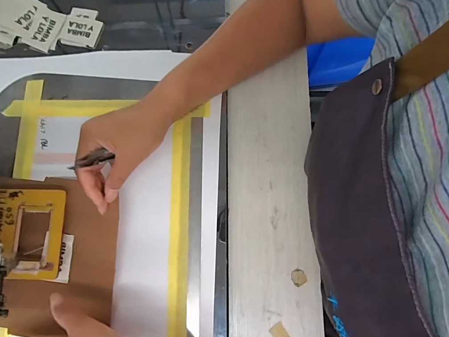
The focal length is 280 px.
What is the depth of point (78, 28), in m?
0.404
